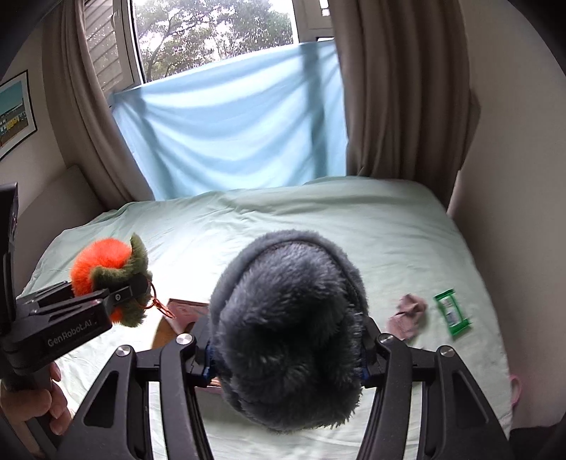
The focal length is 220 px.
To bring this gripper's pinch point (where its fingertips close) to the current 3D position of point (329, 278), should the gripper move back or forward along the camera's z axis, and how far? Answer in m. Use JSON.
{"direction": "back", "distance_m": 0.060}

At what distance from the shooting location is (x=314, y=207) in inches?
29.51

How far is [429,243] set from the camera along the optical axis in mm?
564

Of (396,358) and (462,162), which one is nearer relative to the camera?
(396,358)

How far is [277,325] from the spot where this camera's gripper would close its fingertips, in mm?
67

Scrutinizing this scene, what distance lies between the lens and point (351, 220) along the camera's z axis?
68.9 centimetres

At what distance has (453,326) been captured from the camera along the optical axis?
1.170 feet

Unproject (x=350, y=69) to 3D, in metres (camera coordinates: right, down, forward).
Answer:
(0.233, -0.595, 0.549)

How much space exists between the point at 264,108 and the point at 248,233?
59.9 centimetres

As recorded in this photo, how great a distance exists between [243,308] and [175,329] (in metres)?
0.489

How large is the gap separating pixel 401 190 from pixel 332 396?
81.3 centimetres

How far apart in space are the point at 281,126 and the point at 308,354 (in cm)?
103.4

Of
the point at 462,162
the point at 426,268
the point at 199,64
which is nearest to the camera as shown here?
the point at 426,268

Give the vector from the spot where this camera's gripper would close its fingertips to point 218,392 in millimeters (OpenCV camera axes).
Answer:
(-131, 269, 219)

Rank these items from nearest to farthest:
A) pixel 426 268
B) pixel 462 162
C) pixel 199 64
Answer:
pixel 426 268 → pixel 462 162 → pixel 199 64

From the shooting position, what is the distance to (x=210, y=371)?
0.223ft

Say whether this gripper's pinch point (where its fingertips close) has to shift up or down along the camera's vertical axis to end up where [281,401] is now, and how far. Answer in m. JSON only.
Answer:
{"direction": "down", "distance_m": 0.019}

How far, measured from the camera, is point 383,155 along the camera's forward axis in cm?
75.5

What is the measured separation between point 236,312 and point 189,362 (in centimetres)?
3.2

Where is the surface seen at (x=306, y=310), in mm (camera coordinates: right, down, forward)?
(7, 21, 64)

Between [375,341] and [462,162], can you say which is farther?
[462,162]

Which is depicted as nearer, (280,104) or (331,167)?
(280,104)

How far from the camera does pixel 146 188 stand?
114.4 cm

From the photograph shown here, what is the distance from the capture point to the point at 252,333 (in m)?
0.063

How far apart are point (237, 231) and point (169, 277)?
0.283 m

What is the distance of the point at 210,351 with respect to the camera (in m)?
0.075

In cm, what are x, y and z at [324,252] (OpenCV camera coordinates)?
(1.5, 0.4, 7.8)
